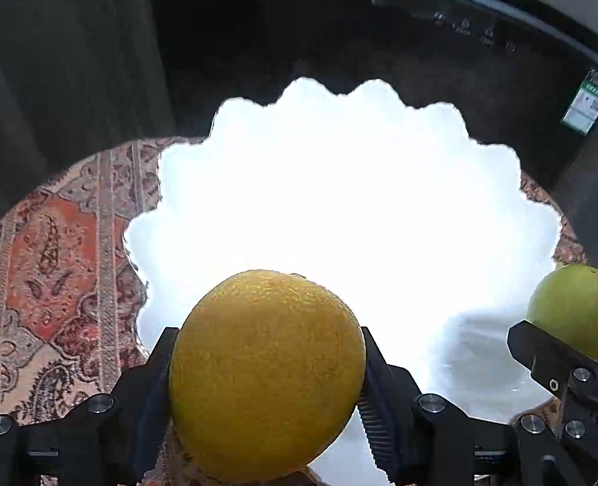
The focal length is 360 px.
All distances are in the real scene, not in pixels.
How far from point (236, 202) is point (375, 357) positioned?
0.587 feet

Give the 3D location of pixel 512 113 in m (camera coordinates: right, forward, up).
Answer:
(0.262, 0.362, 0.154)

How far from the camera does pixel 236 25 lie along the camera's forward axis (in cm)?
38.9

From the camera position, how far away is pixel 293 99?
266 mm

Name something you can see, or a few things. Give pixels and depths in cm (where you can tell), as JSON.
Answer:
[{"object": "green fruit", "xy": [574, 308]}, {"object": "built-in appliance", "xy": [387, 20], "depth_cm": 33.0}, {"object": "white scalloped bowl", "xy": [328, 195], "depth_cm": 28.2}, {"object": "patterned red cloth", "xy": [47, 266], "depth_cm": 23.9}, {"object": "large yellow citrus fruit", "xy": [267, 372], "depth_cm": 7.7}]

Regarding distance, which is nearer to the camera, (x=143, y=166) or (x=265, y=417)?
(x=265, y=417)

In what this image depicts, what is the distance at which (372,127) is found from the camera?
11.05 inches

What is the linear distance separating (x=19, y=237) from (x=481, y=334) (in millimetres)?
384

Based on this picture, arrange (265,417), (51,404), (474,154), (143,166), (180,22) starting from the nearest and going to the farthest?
(265,417), (51,404), (474,154), (143,166), (180,22)

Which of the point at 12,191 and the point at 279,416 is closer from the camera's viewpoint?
the point at 279,416

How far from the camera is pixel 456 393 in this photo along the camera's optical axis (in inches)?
7.88

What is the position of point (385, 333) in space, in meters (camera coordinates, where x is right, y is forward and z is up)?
(0.059, 0.232, -0.060)

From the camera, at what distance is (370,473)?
0.467 ft

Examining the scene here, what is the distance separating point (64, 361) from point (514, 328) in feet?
0.880

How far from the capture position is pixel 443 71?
14.07 inches

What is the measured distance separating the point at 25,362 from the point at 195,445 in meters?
0.210

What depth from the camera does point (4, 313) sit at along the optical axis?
21.1 cm

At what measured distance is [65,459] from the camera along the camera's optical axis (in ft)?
0.159
